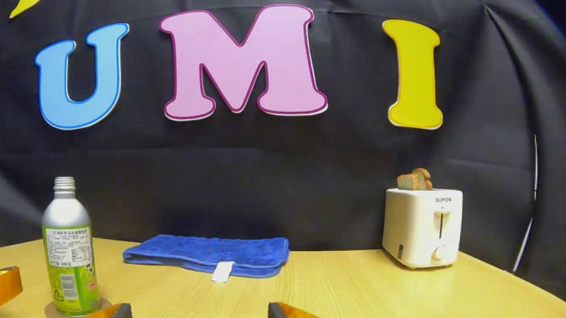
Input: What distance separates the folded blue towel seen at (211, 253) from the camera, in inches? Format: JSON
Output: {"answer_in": 21.9}
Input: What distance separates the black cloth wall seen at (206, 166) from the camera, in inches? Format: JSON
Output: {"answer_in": 25.1}
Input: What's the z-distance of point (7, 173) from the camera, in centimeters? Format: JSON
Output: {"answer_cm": 59.6}
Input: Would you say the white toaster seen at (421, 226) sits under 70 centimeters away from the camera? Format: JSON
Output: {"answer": true}
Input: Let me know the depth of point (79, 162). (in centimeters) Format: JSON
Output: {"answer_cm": 61.6}
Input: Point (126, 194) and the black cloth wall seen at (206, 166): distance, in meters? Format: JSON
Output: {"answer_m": 0.243}
